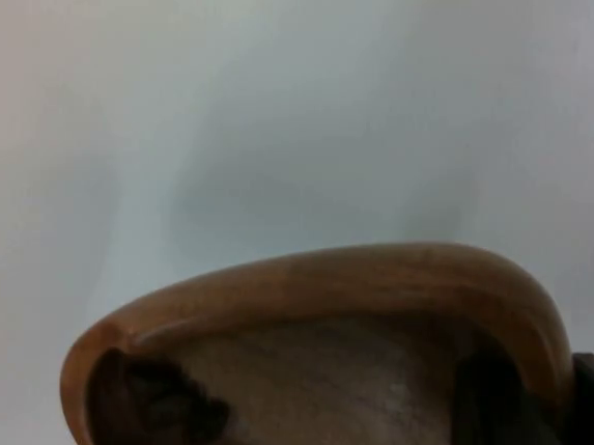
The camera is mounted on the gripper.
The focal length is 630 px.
> Tell me the distance from the camera to the spot at pixel (403,243).
A) 47.3 centimeters B) 21.9 centimeters C) 10.1 centimeters D) 102.3 centimeters
B
> Tell me how far it is between the spot at pixel (403,243) and the spot at pixel (513,94).
A) 2.4 centimeters B) 6.3 centimeters C) 3.9 centimeters D) 1.5 centimeters
B
> How much distance separates the camera from the spot at pixel (208,83)?
A) 9.2 centimeters B) 5.9 centimeters C) 14.5 centimeters D) 22.8 centimeters
D
> How far into the scene is the spot at pixel (180,175), counting from the camera?
A) 49.2 centimeters B) 22.8 centimeters C) 228.2 centimeters D) 105.9 centimeters
B
> What distance separates the spot at pixel (332,164) from the camera?
A) 36.6 centimeters B) 22.4 centimeters
B
> So how far away from us is the spot at pixel (258,49) in this picture?
A) 22.7 centimeters B) 79.4 centimeters C) 52.3 centimeters D) 34.4 centimeters
A
> Tell me if the spot at pixel (513,94) is nearer to the camera than 40 centimeters.
A) No B) Yes
B
> camera to the spot at pixel (449,73) distance pls
A) 13.5 centimeters B) 5.0 centimeters C) 22.1 centimeters D) 8.2 centimeters
C
